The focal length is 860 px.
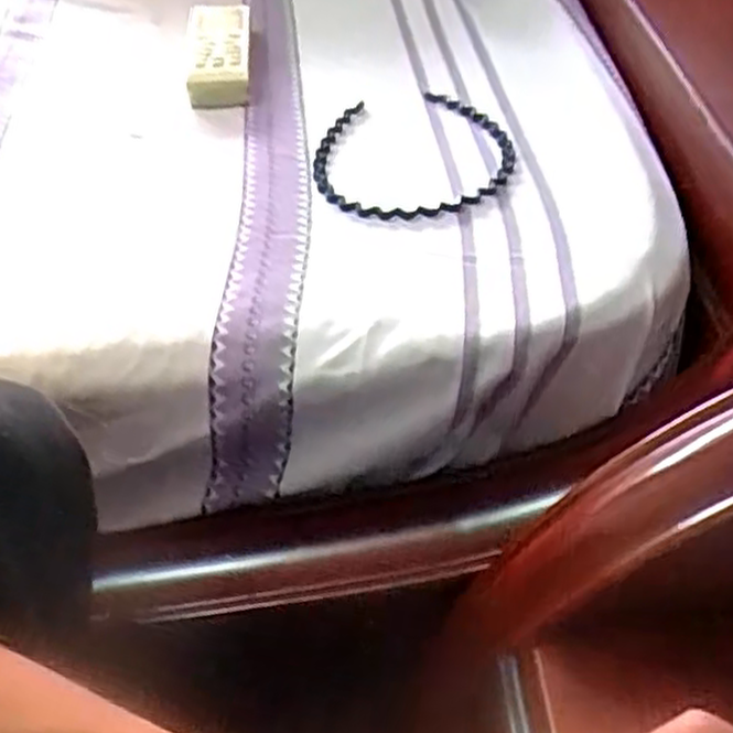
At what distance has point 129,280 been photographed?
0.708 m

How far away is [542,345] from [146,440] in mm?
203

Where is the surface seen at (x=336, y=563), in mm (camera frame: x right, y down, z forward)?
(-16, 105, 453)

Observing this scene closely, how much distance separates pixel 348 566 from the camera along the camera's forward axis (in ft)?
1.475

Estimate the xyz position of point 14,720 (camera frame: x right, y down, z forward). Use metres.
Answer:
(-0.104, 0.105, 0.250)

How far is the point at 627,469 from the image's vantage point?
1.087ft

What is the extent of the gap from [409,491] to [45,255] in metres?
0.417

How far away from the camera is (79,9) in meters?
0.758

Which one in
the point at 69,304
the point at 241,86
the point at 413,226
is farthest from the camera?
the point at 69,304

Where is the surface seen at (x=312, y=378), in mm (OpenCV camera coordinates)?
(-26, 6, 417)

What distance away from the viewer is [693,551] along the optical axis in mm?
366

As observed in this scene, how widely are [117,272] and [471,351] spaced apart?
39.2 centimetres

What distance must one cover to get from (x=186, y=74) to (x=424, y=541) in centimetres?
36.7

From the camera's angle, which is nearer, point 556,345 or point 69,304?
point 556,345

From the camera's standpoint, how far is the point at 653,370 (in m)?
0.460

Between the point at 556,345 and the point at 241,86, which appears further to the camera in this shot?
the point at 241,86

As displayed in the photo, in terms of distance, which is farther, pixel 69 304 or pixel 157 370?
pixel 69 304

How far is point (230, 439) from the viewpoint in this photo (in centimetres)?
44.3

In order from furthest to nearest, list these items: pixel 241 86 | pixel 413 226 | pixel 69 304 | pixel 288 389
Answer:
pixel 69 304
pixel 241 86
pixel 413 226
pixel 288 389

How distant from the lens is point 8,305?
76.2 cm

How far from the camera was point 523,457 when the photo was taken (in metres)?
0.467

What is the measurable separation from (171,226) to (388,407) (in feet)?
0.995

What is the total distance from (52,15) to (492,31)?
38.9 cm
